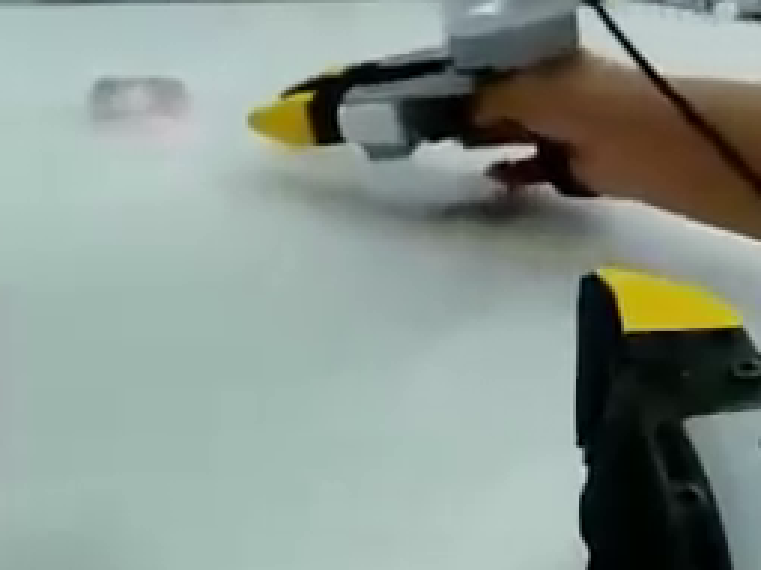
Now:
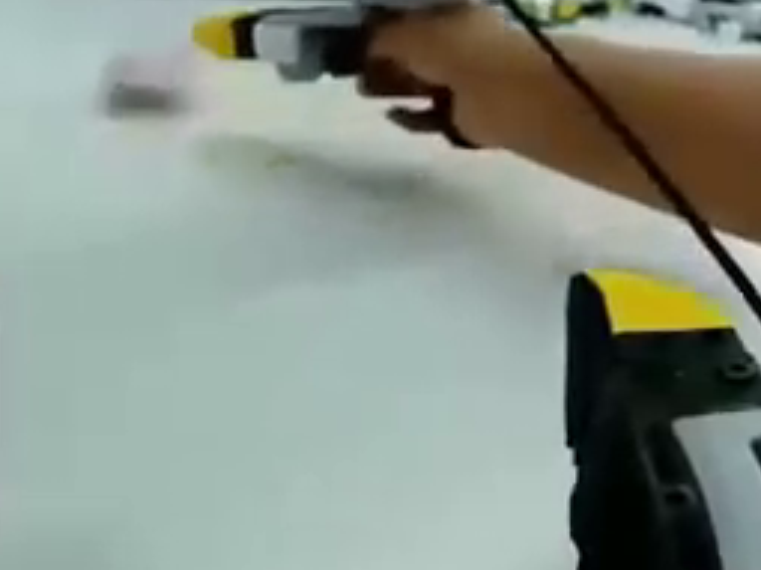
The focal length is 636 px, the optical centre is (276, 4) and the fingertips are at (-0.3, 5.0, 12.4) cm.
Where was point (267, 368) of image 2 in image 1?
[257, 371]
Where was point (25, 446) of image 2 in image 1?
[11, 454]
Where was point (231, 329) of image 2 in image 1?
[221, 333]
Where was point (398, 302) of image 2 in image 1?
[392, 300]
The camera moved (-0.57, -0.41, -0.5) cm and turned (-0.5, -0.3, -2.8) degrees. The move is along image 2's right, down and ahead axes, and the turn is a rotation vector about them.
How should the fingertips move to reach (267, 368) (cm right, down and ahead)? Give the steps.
In image 1: (257, 371)
Lens distortion: too large to triangulate
Depth by eye ≈ 18.3 cm
Right of the camera ≈ -0.3 cm
Down from the camera ≈ 11.9 cm
From the fingertips = (right, down, depth) - fingertips = (-0.3, 11.9, 18.3) - (-0.3, 5.0, 12.4) = (0.0, 6.9, 5.9) cm
Between the fingers? no
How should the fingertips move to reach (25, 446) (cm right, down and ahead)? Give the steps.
In image 1: (11, 454)
Lens distortion: too large to triangulate
Depth by eye ≈ 13.1 cm
Right of the camera ≈ -6.8 cm
Down from the camera ≈ 11.9 cm
From the fingertips = (right, down, depth) - fingertips = (-6.8, 11.9, 13.1) - (-0.3, 5.0, 12.4) = (-6.5, 6.9, 0.7) cm
Between the fingers? no
